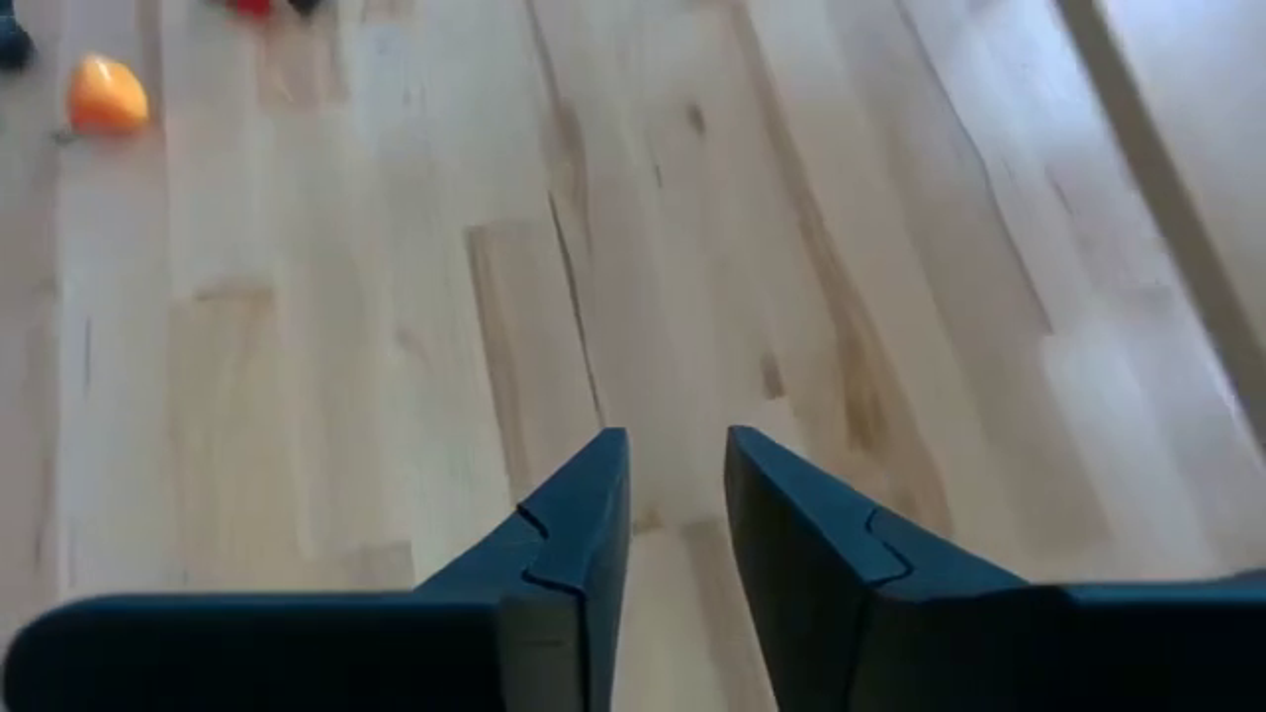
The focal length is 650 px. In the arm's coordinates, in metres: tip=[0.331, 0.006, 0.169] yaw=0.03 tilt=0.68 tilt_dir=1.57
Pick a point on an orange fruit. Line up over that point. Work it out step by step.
Orange fruit: pixel (107, 101)
Going straight down, the gripper lands at: (642, 525)
Offset right in the picture ≈ -0.242 m
Offset up in the picture ≈ 0.178 m
Picture right, in the arm's axes = (cos(yaw), sin(yaw)) = (cos(0.03), sin(0.03)) = (1.000, 0.030)
Picture up, in the arm's axes = (-sin(yaw), cos(yaw)) = (-0.030, 1.000)
Move = offset right × picture right + offset up × picture up = -0.242 × (1.000, 0.030) + 0.178 × (-0.030, 1.000) = (-0.247, 0.171) m
New position = tip + move = (0.331, 0.006) + (-0.247, 0.171) = (0.084, 0.177) m
Length of the move = √((-0.247)² + 0.171²) = 0.300 m
Lined up to begin with (within 0.02 m)? 0.300 ≥ 0.02, so no
